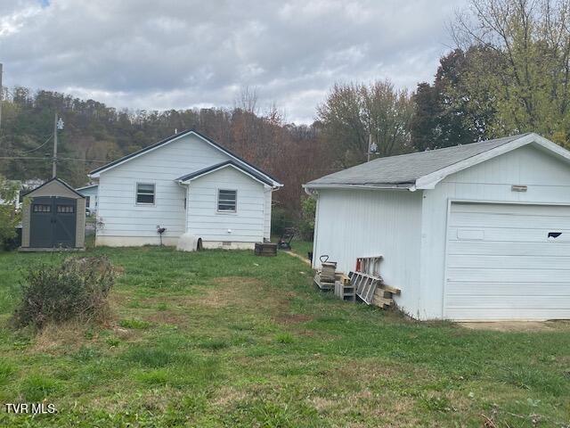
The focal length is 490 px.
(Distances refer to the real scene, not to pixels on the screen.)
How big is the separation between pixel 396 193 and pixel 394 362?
436cm

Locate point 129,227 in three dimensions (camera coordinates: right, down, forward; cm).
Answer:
(-619, 55, 1961)

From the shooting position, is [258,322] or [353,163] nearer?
[258,322]

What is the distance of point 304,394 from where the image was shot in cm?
453

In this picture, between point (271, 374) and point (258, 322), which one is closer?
point (271, 374)

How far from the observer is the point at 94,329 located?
655 centimetres

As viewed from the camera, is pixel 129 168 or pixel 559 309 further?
pixel 129 168

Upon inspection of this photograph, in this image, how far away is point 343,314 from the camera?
862cm

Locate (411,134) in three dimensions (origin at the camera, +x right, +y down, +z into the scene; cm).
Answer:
(845, -534, 3300)

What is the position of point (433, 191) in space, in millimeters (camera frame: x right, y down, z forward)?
(2563, -392, 8508)

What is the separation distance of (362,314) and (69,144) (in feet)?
136

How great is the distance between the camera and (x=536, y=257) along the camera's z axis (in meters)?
9.15

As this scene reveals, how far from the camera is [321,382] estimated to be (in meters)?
4.90

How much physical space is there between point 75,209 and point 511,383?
1602cm

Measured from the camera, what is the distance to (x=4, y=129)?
40.1 m

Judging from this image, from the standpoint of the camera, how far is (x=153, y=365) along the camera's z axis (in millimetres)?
5270

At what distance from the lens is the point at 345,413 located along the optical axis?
4.17m

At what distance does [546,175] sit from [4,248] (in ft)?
55.0

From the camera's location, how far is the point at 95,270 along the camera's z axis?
25.8 feet

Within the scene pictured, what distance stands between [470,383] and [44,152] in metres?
43.3

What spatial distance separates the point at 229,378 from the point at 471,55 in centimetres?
1916

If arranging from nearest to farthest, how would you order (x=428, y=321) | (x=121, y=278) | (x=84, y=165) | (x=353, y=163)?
(x=428, y=321), (x=121, y=278), (x=353, y=163), (x=84, y=165)

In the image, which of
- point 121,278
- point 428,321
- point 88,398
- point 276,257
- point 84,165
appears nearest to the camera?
point 88,398
